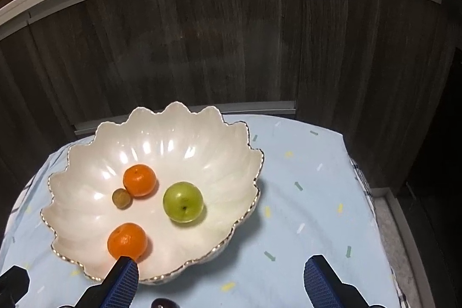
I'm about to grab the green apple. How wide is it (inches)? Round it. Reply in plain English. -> Approximately 2 inches.
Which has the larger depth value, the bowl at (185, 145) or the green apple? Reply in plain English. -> The bowl is further away.
